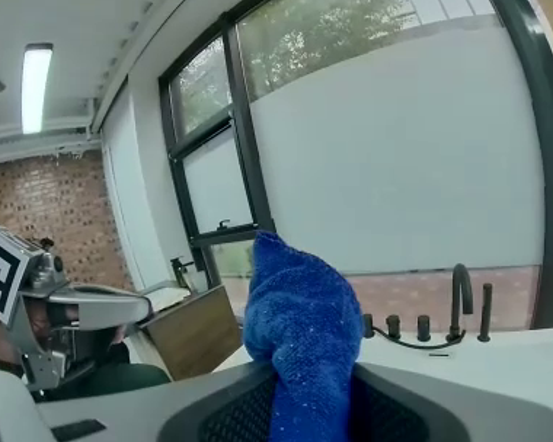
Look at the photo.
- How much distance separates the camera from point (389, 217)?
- 104.5 cm
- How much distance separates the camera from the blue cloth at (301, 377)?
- 7.8 cm
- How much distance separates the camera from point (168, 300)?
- 106.3 cm
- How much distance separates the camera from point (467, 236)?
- 81.3 cm
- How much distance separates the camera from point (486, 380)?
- 31.6 cm
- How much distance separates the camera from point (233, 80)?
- 140.4 cm
